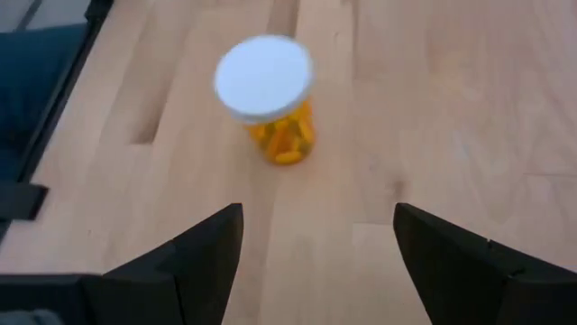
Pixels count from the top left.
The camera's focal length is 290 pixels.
Side to side, the width of the pale round cap is about 4.6 cm.
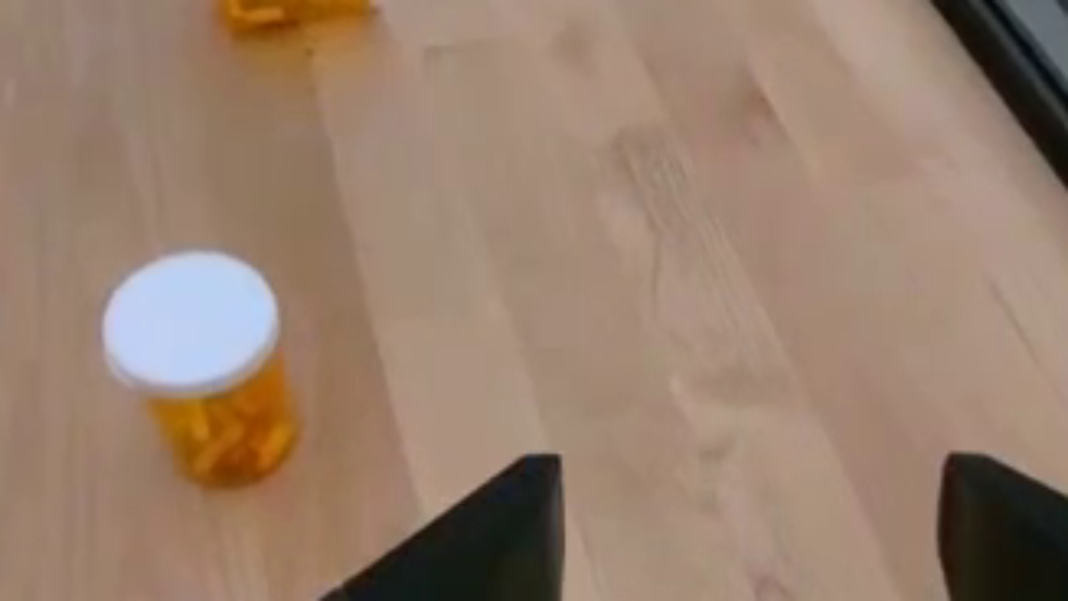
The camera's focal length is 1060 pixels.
Side to side, the width of the round white cap located at column 191, row 308 is about 4.4 cm.
